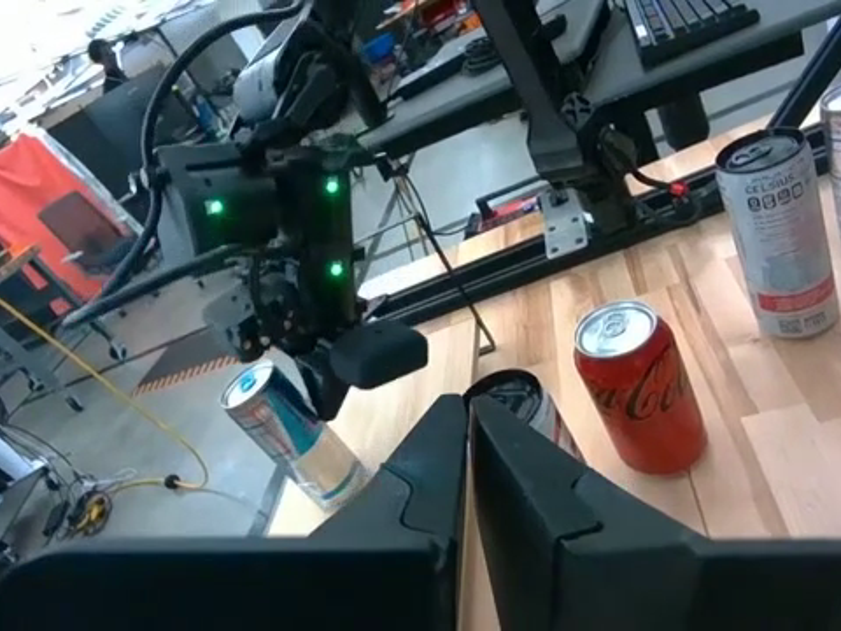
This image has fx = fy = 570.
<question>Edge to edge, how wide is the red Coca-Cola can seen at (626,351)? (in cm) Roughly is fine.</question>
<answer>approximately 6 cm</answer>
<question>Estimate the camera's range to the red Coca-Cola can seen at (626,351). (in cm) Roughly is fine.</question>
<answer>approximately 35 cm</answer>
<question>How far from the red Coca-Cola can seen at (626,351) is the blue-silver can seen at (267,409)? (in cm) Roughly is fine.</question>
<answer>approximately 27 cm</answer>
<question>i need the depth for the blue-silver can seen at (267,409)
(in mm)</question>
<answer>approximately 439 mm</answer>
